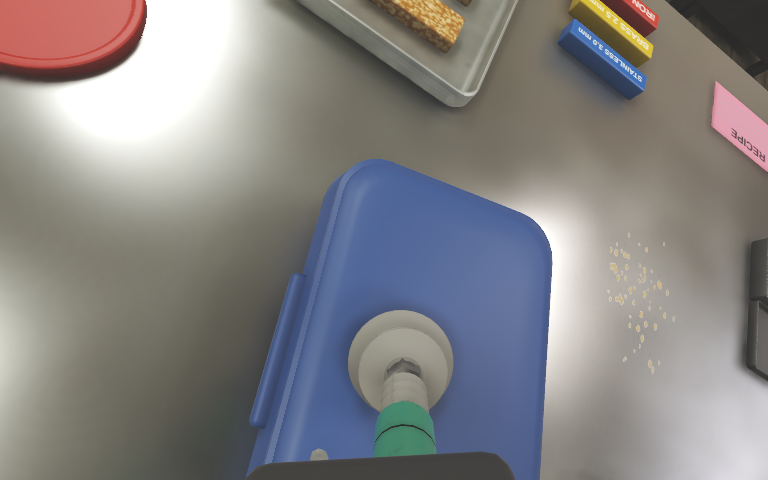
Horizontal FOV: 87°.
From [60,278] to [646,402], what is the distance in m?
0.410

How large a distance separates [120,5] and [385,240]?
0.218m

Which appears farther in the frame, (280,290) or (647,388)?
(647,388)

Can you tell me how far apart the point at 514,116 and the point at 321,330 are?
0.271 metres

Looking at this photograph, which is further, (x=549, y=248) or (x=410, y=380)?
(x=549, y=248)

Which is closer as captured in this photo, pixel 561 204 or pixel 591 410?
pixel 591 410

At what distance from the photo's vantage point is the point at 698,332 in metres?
0.370

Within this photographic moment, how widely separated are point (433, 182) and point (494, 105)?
17.1 cm

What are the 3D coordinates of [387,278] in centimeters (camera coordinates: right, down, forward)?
(0.2, 1.8, 18.9)

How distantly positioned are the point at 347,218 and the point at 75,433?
16.4cm

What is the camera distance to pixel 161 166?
0.236m

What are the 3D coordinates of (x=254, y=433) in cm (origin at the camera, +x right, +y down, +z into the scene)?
(-7.0, 10.5, 21.9)

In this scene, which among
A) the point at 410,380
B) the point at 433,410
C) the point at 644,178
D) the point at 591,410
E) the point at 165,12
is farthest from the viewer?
the point at 644,178

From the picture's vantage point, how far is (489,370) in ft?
0.645

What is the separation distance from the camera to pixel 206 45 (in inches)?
10.43

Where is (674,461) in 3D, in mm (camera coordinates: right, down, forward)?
(231, 176, 322)

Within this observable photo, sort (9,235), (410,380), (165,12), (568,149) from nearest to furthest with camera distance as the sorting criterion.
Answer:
(410,380), (9,235), (165,12), (568,149)

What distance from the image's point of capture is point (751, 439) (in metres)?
0.360

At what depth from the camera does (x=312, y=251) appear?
0.203 meters

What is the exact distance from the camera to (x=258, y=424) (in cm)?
17.2

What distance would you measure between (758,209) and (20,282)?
660 mm

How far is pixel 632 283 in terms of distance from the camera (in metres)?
0.355

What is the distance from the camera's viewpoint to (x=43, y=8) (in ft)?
0.745
